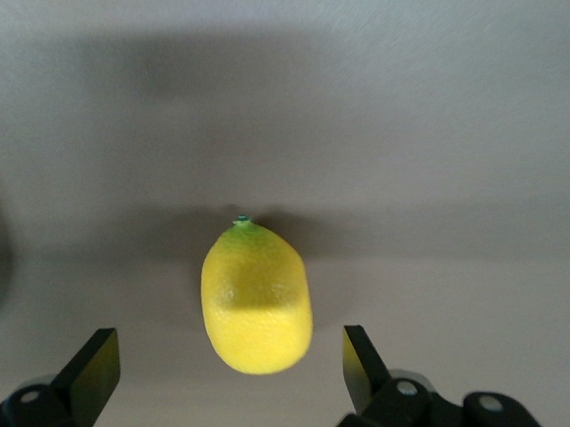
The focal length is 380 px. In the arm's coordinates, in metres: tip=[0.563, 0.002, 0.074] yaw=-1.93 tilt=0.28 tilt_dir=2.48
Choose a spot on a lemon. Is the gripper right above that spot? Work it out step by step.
Lemon: at (255, 292)
Where the gripper would land: (237, 298)
Error right in the picture ≈ 0.009 m
Error up in the picture ≈ 0.002 m
Picture right, in the arm's axes = (cos(yaw), sin(yaw)) = (cos(-1.93), sin(-1.93)) = (-0.352, -0.936)
Picture up, in the arm's axes = (-sin(yaw), cos(yaw)) = (0.936, -0.352)
Move = error right × picture right + error up × picture up = 0.009 × (-0.352, -0.936) + 0.002 × (0.936, -0.352) = (-0.001, -0.009) m
Goal = tip + move = (0.563, 0.002) + (-0.001, -0.009) = (0.562, -0.007) m
Distance to move = √((-0.001)² + (-0.009)²) = 0.009 m
Lined up (within 0.02 m)? 0.009 < 0.02, so yes
